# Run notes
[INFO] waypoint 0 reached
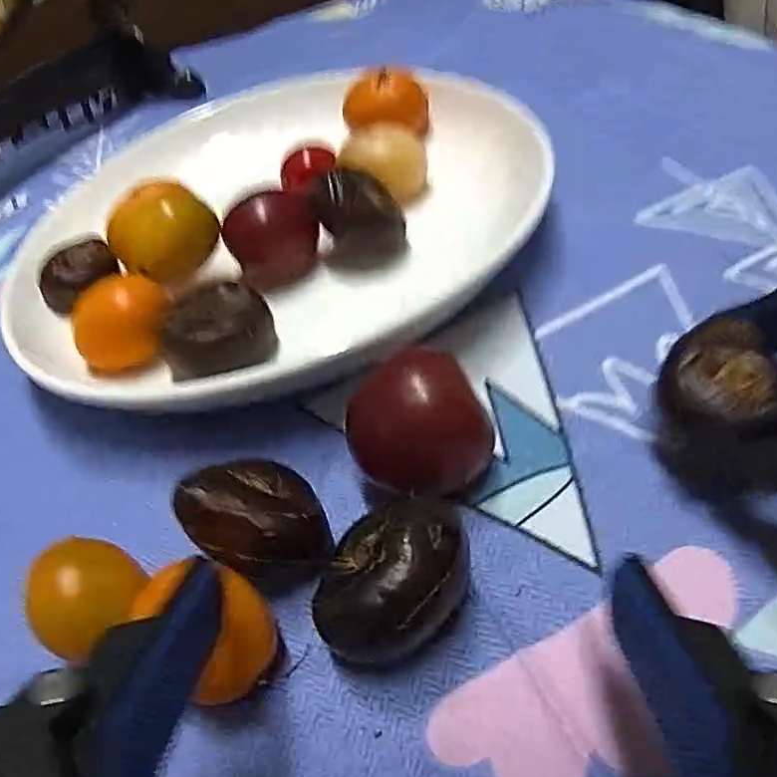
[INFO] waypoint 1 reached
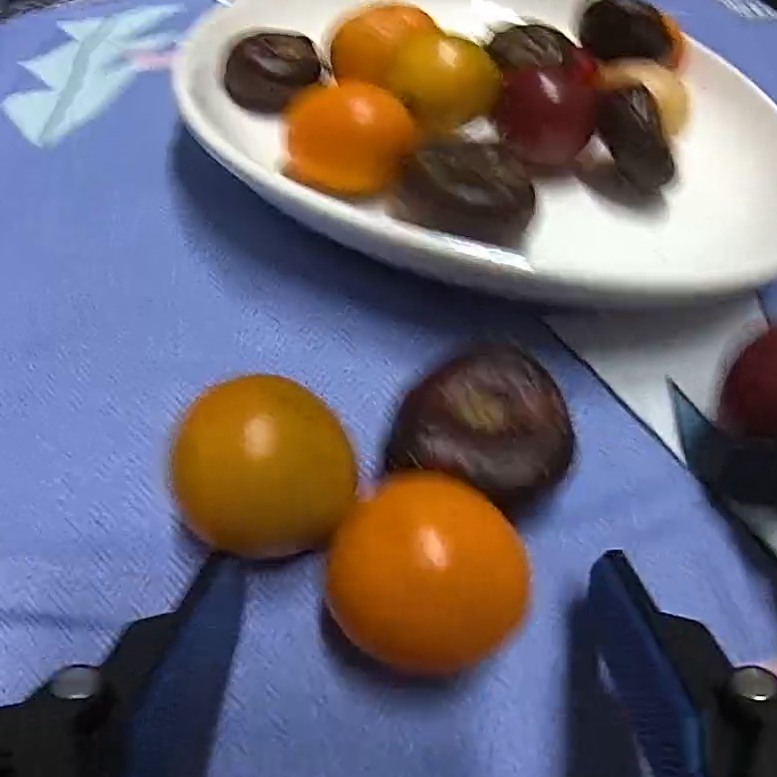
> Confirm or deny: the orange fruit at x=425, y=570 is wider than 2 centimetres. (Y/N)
Y
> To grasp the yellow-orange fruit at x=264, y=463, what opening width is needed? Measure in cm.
3.5
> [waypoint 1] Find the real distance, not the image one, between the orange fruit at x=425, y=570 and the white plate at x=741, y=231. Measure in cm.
17.9
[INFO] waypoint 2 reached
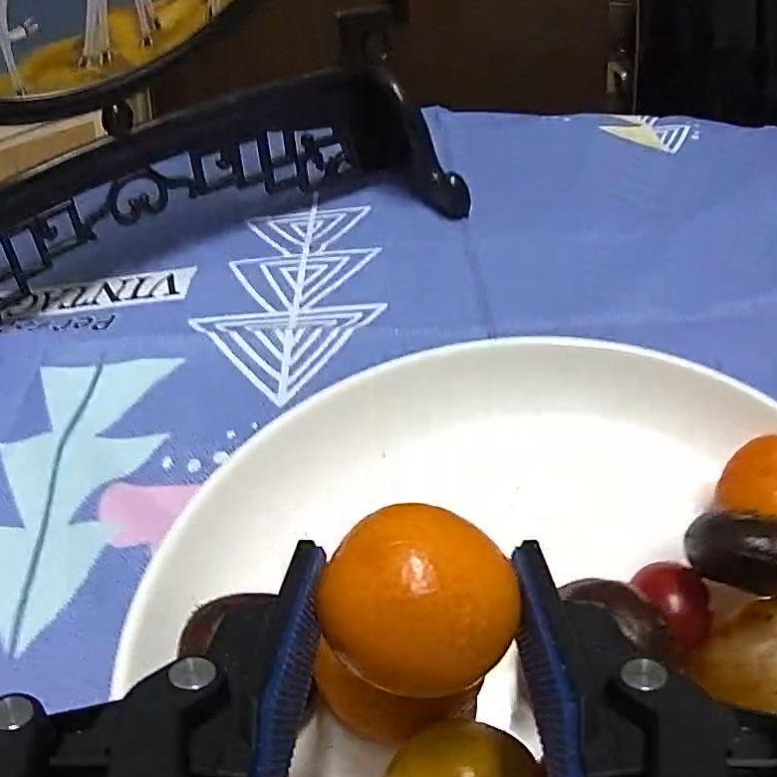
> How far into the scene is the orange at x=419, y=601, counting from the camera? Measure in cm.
9.8
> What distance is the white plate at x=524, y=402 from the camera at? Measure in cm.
23.0
